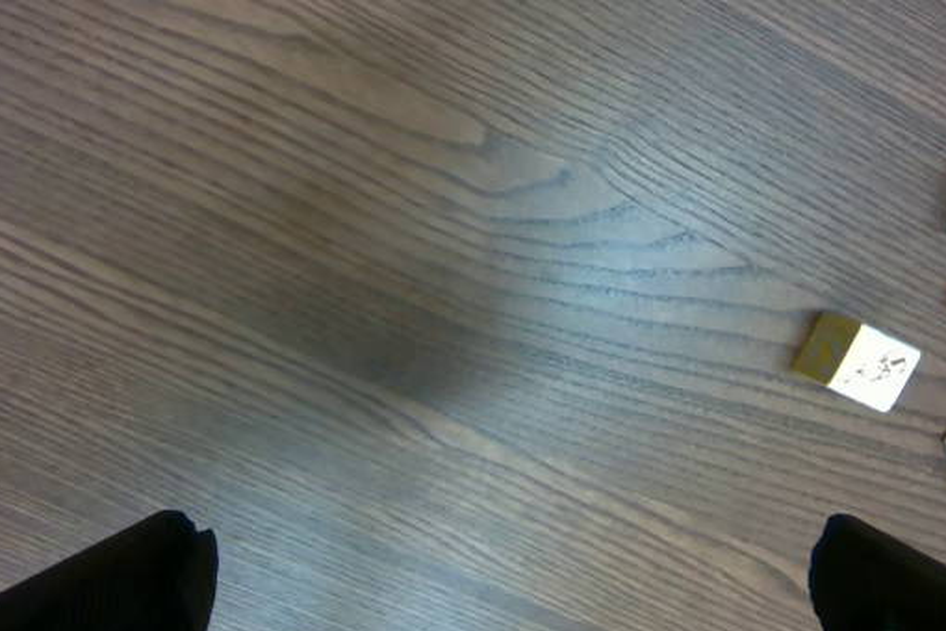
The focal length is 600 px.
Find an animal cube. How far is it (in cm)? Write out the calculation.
Location: (854, 359)
Endpoints: (840, 393), (873, 328)
Size in pixels = √((873 - 840)² + (393 - 328)²) = 73 px
Real size ≈ 3.0 cm
Depth = focal length × real size / size in pixels = 600 × 3.0 / 73 = 24.7 cm
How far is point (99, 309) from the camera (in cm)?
25.8
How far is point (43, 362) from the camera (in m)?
0.261
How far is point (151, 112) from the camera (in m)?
0.246
